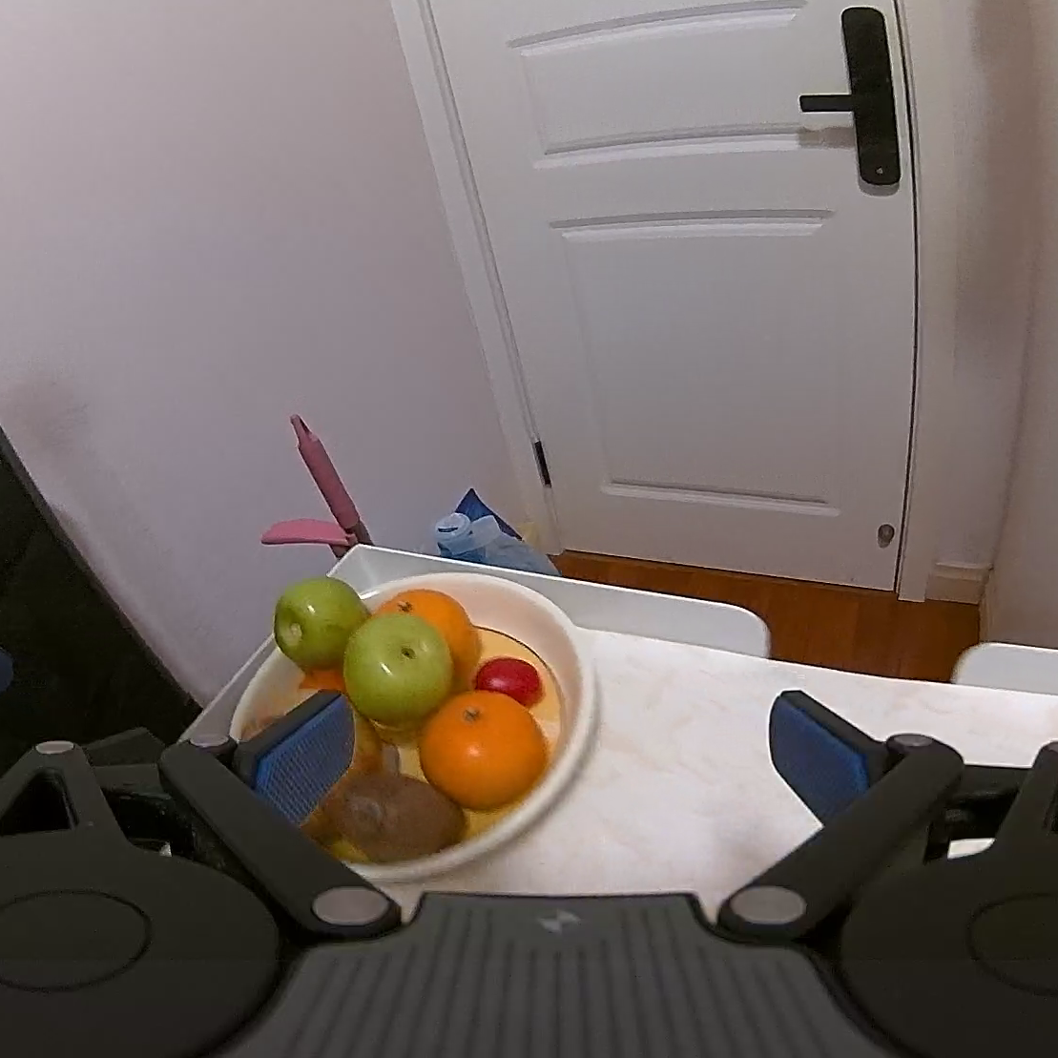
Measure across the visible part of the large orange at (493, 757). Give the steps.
True size ~ 5.5 cm
Endpoints: (436, 712), (531, 787)
Size in pixels = sqrt((531 - 436)**2 + (787 - 712)**2) = 121 px
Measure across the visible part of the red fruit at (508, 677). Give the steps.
True size ~ 3.6 cm
Endpoints: (479, 667), (543, 690)
Size in pixels = sqrt((543 - 479)**2 + (690 - 667)**2) = 68 px
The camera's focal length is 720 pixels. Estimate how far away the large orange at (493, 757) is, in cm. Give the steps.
Depth = focal length * true size / size in pixels = 720 * 5.5 / 121 = 32.7 cm
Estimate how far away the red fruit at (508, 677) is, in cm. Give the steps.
Depth = focal length * true size / size in pixels = 720 * 3.6 / 68 = 38.1 cm
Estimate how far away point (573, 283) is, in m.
1.242
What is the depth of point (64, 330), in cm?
64.9
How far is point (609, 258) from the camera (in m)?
1.181
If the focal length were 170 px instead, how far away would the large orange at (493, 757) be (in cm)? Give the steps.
Depth = focal length * true size / size in pixels = 170 * 5.5 / 121 = 7.7 cm
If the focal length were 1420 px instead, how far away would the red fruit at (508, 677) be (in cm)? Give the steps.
Depth = focal length * true size / size in pixels = 1420 * 3.6 / 68 = 75.2 cm
